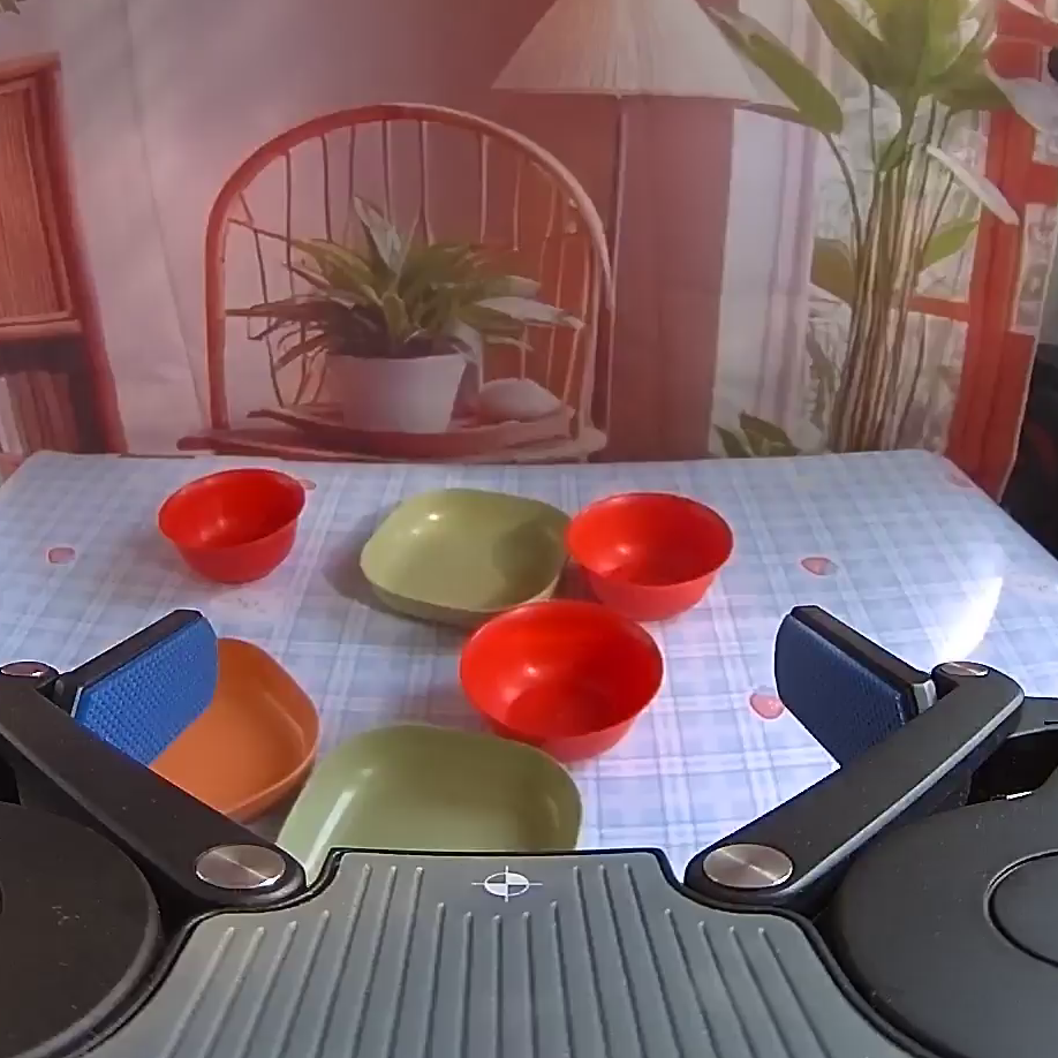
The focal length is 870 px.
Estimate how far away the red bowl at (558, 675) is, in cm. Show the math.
Actual span ≈ 11.3 cm
Edge pixels: (470, 636), (643, 709)
Apparent span = √((643 - 470)² + (709 - 636)²) = 188 px
Distance from the camera = focal length × actual span / apparent span = 870 × 11.3 / 188 = 52.3 cm
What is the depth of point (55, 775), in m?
0.066
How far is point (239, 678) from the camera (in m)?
0.520
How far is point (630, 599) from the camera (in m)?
0.561
